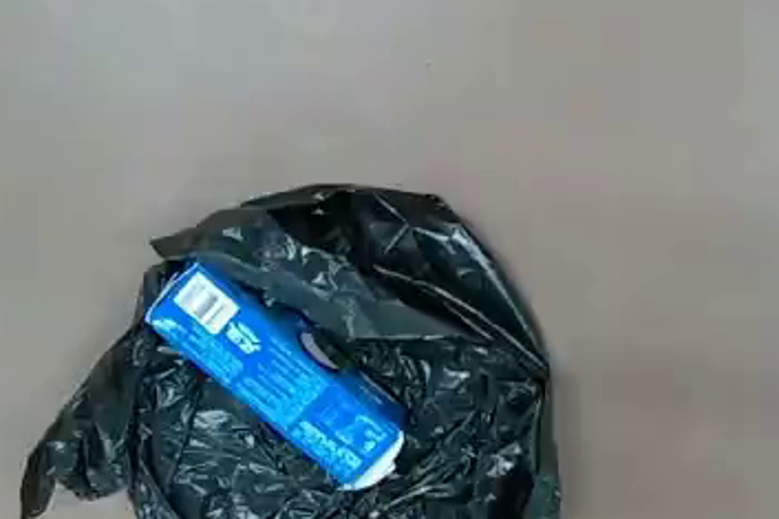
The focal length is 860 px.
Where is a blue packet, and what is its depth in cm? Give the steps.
Location: (254, 350)
Edges: (172, 279), (394, 461)
Size in the image = sqrt((394 - 172)^2 + (461 - 279)^2) = 287 px
Actual size ≈ 18.6 cm
Depth = focal length * actual size / size in the image = 860 * 18.6 / 287 = 55.7 cm
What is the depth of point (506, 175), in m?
0.583
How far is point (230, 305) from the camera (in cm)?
54.5
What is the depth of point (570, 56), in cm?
56.1
